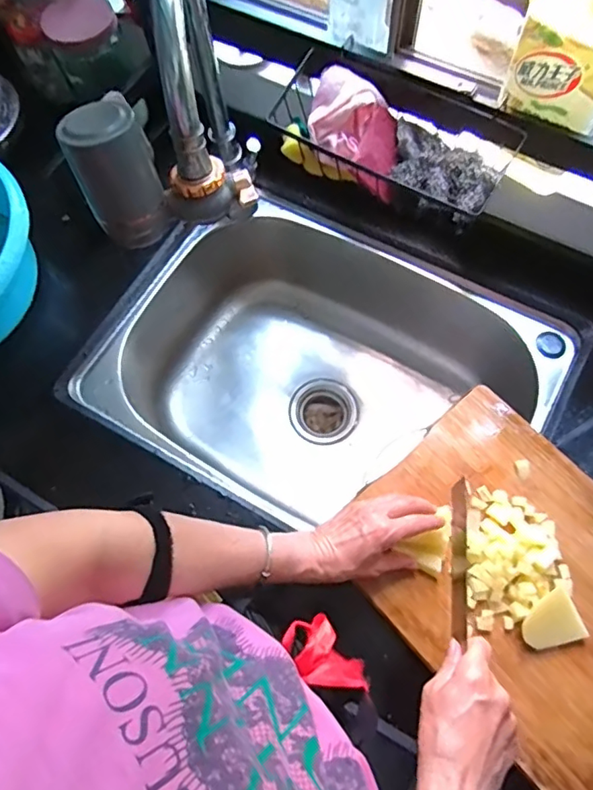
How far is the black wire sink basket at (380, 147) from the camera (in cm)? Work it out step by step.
Endpoints: (280, 95), (498, 185)
Physical size ≈ 25.6 cm
Size in the image = √((498 - 280)² + (185 - 95)²) = 236 px
Focal length ≈ 540 px
Depth = focal length · physical size / size in the image = 540 · 25.6 / 236 = 58.6 cm
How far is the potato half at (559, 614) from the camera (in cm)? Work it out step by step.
Endpoints: (522, 637), (577, 610)
Physical size ≈ 6.2 cm
Size in the image = √((577 - 522)² + (637 - 610)²) = 61 px
Depth = focal length · physical size / size in the image = 540 · 6.2 / 61 = 54.9 cm
